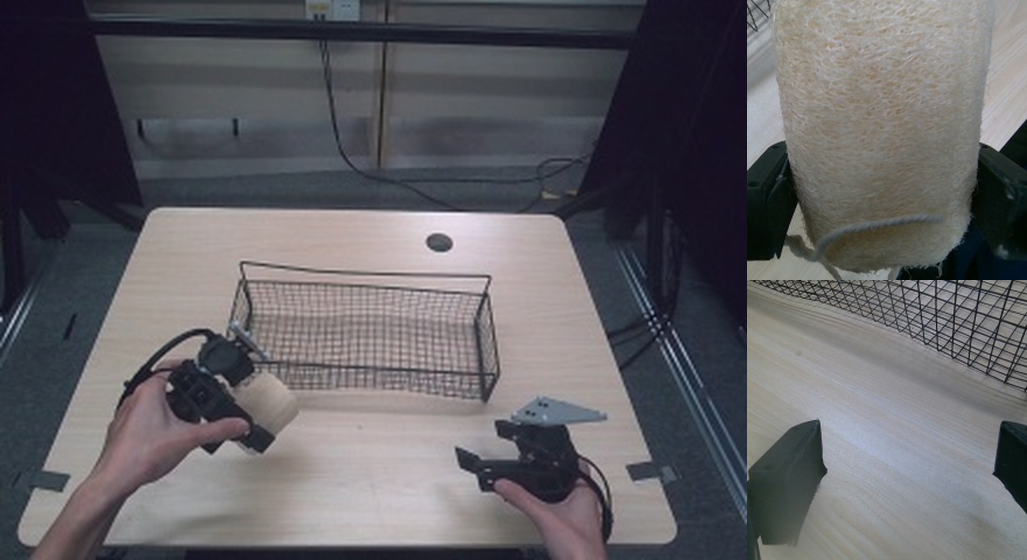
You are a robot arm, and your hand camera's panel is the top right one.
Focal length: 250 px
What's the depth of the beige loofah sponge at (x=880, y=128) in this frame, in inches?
roughly 2.2 inches
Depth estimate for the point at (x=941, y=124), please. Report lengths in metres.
roughly 0.060 metres
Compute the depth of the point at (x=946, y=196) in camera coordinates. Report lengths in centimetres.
roughly 6.8 centimetres
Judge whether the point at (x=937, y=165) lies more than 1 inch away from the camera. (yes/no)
yes
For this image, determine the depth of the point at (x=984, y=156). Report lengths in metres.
roughly 0.085 metres
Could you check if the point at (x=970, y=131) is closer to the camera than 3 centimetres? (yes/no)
no
